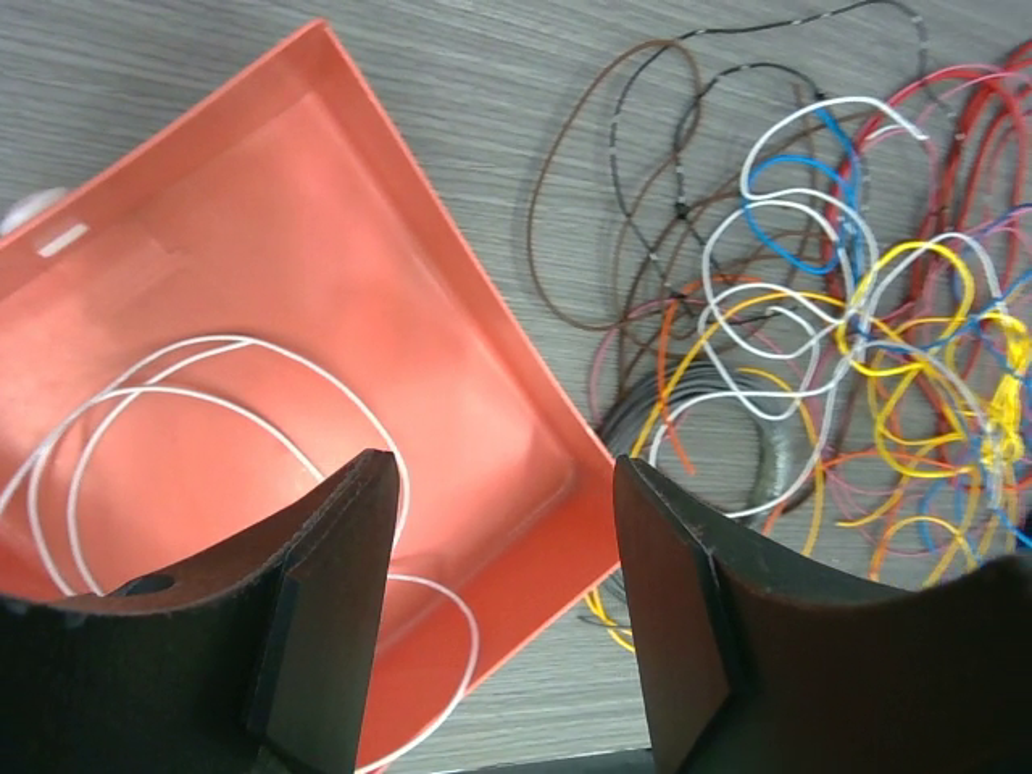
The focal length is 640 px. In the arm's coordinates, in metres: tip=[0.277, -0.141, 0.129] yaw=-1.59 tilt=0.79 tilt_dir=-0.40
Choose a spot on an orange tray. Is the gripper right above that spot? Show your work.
Orange tray: pixel (281, 218)
Going straight down, the gripper lands at: (406, 394)
Error right in the image ~ -0.044 m
Error up in the image ~ 0.067 m
Image right, in the arm's axes = (cos(yaw), sin(yaw)) = (cos(-1.59), sin(-1.59)) = (-0.019, -1.000)
Image up, in the arm's axes = (-sin(yaw), cos(yaw)) = (1.000, -0.019)
Move = error right * image right + error up * image up = -0.044 * (-0.019, -1.000) + 0.067 * (1.000, -0.019) = (0.068, 0.043) m
Target = tip + move = (0.277, -0.141) + (0.068, 0.043) = (0.345, -0.098) m
Length of the move = sqrt(0.068**2 + 0.043**2) = 0.080 m
Lined up (within 0.02 m)? 0.080 >= 0.02, so no
